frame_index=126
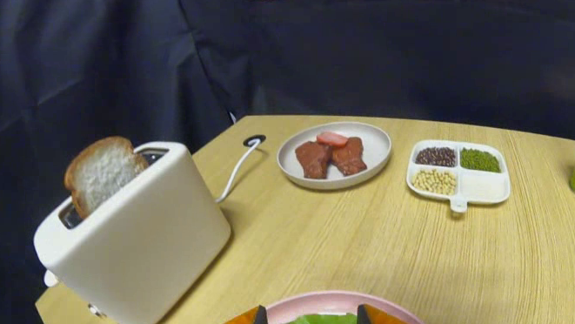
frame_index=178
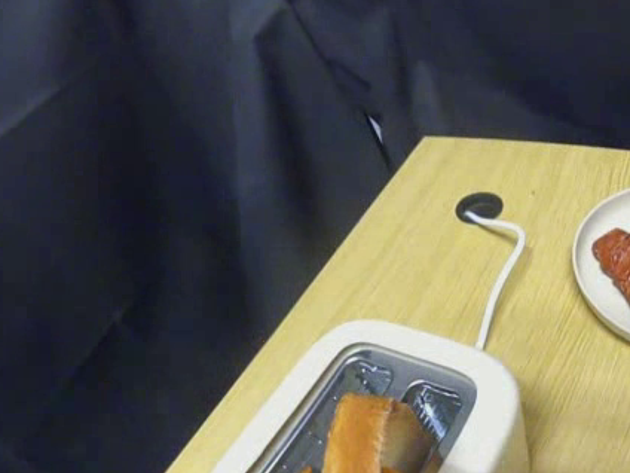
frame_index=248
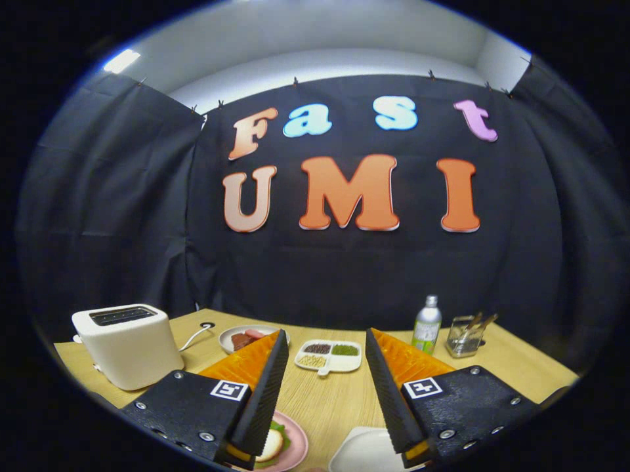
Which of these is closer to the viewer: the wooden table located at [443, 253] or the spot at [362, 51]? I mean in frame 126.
the wooden table located at [443, 253]
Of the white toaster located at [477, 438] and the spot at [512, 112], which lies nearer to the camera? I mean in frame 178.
the white toaster located at [477, 438]
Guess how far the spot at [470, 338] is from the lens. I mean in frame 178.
414 millimetres
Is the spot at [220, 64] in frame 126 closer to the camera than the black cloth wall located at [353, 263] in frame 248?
no
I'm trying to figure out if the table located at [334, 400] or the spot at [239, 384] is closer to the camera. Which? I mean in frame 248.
the spot at [239, 384]
